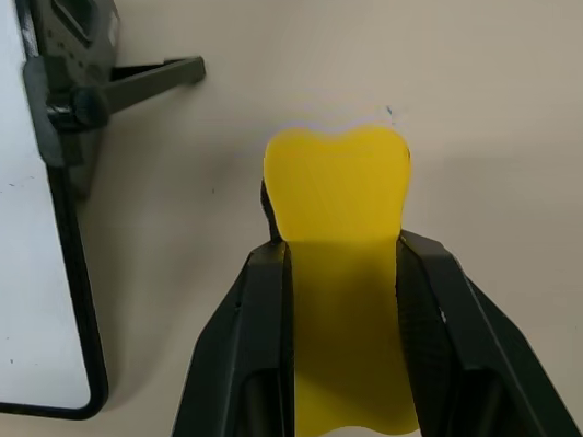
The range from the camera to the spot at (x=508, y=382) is 59 millimeters.
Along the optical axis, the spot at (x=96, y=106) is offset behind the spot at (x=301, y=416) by 36 millimeters.
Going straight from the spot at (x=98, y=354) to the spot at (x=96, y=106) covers 90 millimeters.
